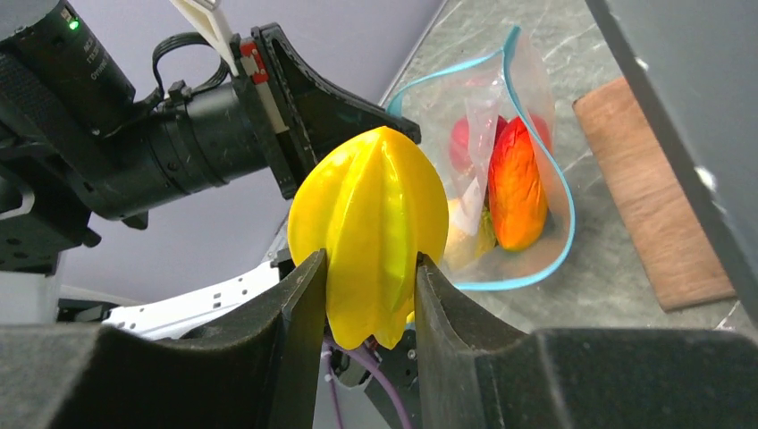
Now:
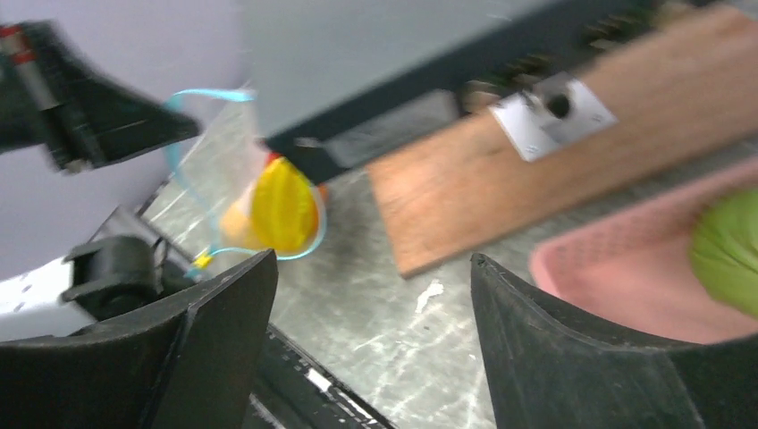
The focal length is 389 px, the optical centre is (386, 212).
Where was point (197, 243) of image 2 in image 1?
hidden
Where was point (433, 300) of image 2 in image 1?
hidden
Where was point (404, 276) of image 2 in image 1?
[665, 307]
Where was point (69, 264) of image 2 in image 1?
[277, 272]
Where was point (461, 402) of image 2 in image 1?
out of view
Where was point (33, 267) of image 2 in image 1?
[243, 248]
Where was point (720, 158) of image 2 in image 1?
out of view
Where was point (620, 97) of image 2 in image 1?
out of view
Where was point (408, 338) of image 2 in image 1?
hidden
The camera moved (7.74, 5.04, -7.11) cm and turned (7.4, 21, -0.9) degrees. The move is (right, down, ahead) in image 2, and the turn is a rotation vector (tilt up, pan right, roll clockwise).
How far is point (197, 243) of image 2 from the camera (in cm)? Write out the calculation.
In image 1: hidden, so can't triangulate
Depth by eye ≈ 56.4 cm
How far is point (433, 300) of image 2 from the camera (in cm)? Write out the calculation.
In image 1: hidden, so can't triangulate
Depth by eye ≈ 39.8 cm
